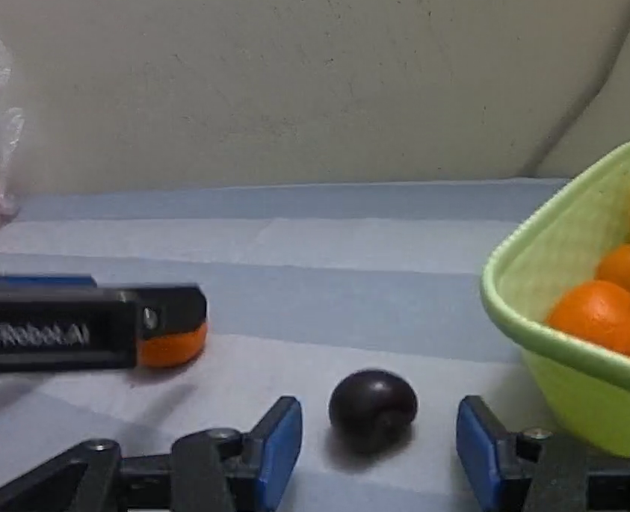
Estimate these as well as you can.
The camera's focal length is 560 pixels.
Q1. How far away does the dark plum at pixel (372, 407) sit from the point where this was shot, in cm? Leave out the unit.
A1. 15.8

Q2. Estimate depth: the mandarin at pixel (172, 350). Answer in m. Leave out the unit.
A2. 0.227

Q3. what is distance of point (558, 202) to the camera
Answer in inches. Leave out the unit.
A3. 7.1

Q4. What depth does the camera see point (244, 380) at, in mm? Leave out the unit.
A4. 218

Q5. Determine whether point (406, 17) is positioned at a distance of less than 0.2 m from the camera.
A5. No

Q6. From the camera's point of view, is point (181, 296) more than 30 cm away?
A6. No

